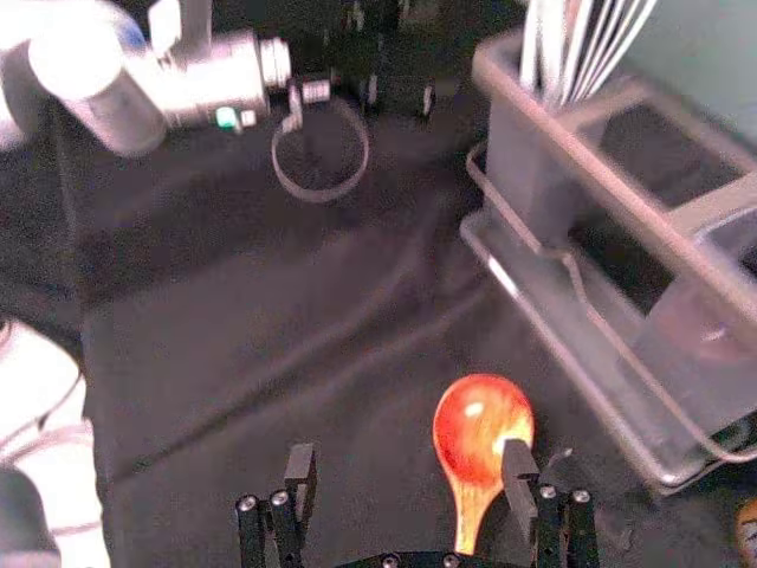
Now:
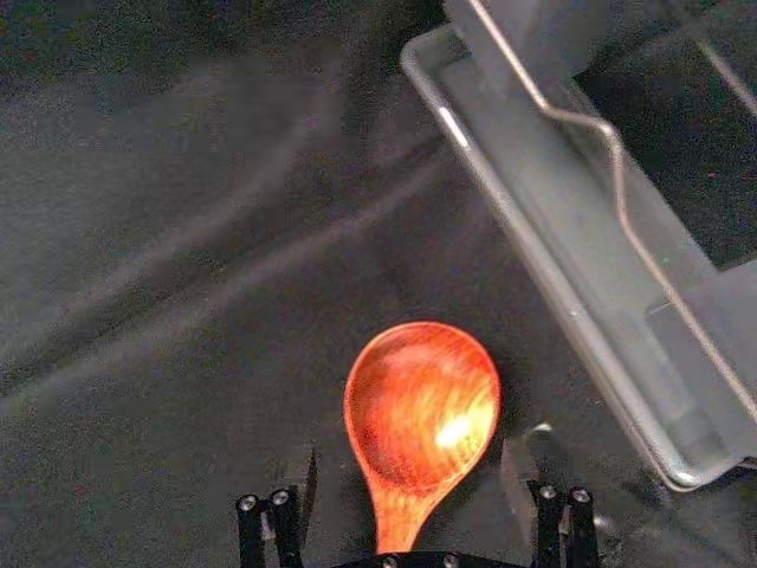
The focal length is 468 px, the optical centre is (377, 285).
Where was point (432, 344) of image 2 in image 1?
[486, 391]
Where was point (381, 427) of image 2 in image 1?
[457, 444]
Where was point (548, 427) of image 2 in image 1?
[571, 452]
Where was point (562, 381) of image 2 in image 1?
[578, 422]
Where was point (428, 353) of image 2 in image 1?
[484, 396]
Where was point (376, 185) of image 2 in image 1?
[447, 302]
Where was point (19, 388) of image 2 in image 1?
[225, 426]
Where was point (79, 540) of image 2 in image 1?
hidden
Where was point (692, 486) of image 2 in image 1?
[677, 487]
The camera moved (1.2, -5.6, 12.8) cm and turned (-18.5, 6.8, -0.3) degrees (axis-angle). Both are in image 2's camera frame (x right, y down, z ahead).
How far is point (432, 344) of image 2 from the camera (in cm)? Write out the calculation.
In image 1: (486, 391)
Lens distortion: small
Without the rotation = (486, 391) rotated by (18.5, -6.8, 0.3) degrees = (427, 238)
Disparity in y = 238 - 344 = -106 px
Pixels from centre = 238 - 285 = -47 px
Depth = (focal length * move down - pixels from centre * move ahead) / disparity = (468 * (-5.6) - (-47) * 12.8) / (-106) = (-2620.8 - (-601.6)) / (-106) = -2019.2 / (-106) = 19.0 cm
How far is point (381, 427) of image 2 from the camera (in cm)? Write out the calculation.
In image 1: (457, 444)
Lens distortion: small
Without the rotation = (457, 444) rotated by (18.5, -6.8, 0.3) degrees = (397, 286)
Disparity in y = 286 - 427 = -141 px
Pixels from centre = 286 - 285 = 1 px
Depth = (focal length * move down - pixels from centre * move ahead) / disparity = (468 * (-5.6) - 1 * 12.8) / (-141) = (-2620.8 - 12.8) / (-141) = -2633.6 / (-141) = 18.7 cm
